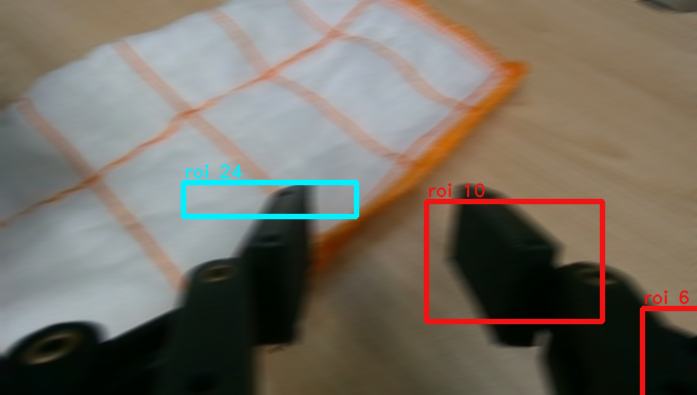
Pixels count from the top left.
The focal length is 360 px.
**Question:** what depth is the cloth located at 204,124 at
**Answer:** 14.3cm.

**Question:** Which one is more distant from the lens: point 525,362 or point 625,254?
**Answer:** Point 625,254.

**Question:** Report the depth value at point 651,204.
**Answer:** 15.3cm.

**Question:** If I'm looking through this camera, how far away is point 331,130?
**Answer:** 14.8cm.

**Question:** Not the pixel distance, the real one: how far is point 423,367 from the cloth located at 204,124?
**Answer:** 12.1cm.

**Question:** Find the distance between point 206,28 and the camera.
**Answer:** 15.8cm.

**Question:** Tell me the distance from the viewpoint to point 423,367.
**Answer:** 11.5cm.

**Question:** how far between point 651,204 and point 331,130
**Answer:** 14.2cm.

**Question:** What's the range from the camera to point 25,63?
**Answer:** 17.2cm.

